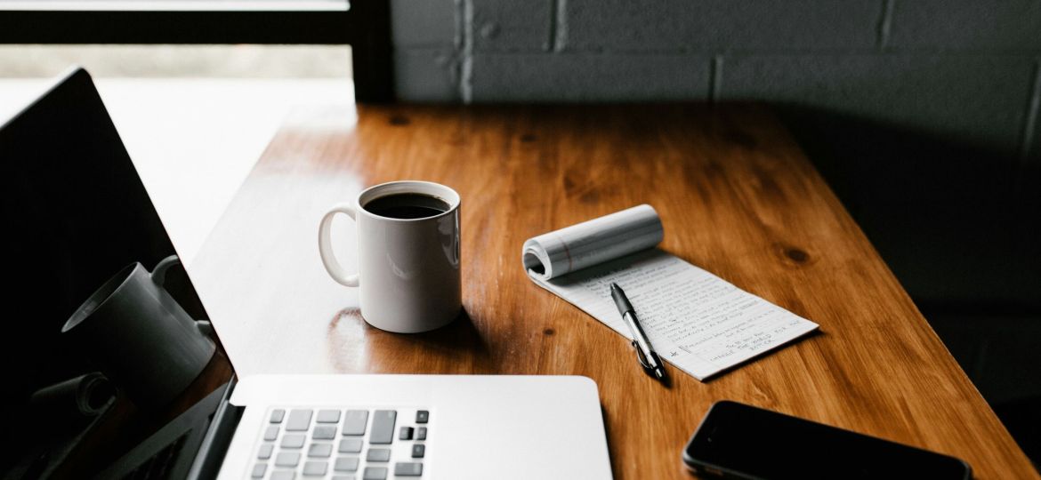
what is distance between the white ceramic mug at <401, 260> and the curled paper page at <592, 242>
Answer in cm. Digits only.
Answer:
19.6
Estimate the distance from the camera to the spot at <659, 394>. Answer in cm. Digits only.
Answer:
90.5
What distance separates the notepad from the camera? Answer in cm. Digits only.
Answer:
102.9
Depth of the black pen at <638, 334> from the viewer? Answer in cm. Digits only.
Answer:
95.6
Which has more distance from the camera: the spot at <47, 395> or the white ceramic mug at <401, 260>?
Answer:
white ceramic mug at <401, 260>
